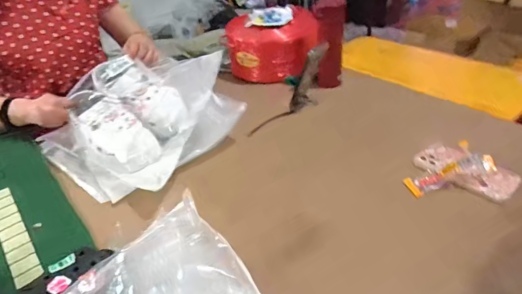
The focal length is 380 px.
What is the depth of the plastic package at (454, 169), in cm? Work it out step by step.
Edge pixels: (405, 187), (492, 157)
Real span ≈ 16.1 cm
Span in pixels = √((492 - 405)² + (187 - 157)²) = 92 px
Distance = focal length × real span / span in pixels = 380 × 16.1 / 92 = 66.5 cm
